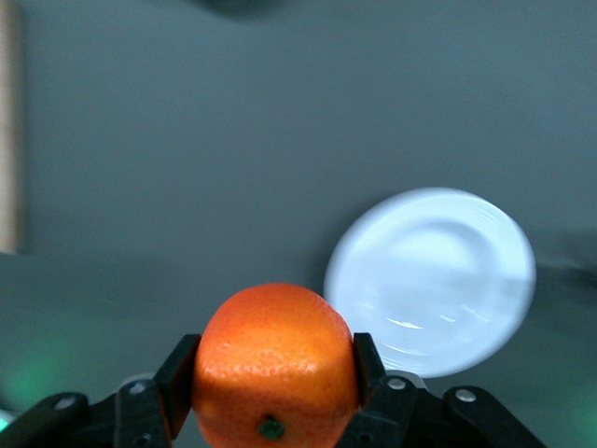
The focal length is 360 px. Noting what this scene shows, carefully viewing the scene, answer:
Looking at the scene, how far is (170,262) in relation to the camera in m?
0.395

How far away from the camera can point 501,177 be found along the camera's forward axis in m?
0.388

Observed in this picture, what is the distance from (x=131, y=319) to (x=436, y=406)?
15.19 inches

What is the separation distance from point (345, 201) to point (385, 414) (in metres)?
0.303

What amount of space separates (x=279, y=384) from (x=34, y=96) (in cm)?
37.5

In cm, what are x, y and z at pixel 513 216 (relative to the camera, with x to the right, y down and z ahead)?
(23.8, -1.3, 40.2)

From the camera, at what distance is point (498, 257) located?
0.395 meters

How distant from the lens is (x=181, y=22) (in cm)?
33.0

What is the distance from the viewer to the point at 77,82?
34.0 centimetres

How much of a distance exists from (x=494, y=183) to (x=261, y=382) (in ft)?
1.191

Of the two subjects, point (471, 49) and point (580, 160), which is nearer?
point (471, 49)

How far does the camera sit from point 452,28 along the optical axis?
13.50 inches

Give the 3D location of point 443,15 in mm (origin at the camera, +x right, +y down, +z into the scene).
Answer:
(135, -201, 339)

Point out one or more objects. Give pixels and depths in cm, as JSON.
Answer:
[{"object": "orange", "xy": [276, 360], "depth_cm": 12.4}, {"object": "plate", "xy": [431, 280], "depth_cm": 40.6}]

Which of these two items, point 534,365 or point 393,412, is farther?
point 534,365

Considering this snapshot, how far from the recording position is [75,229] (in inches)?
14.84

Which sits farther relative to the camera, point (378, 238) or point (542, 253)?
point (542, 253)

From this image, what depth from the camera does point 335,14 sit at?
1.100 feet
